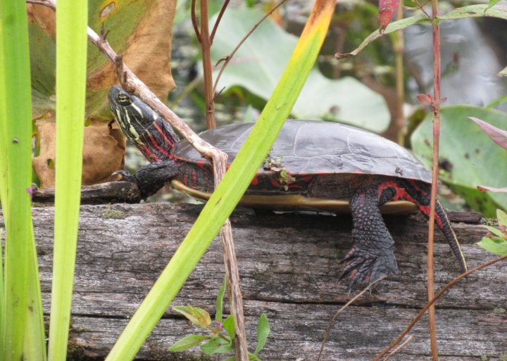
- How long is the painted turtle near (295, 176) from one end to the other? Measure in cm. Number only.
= 18.5
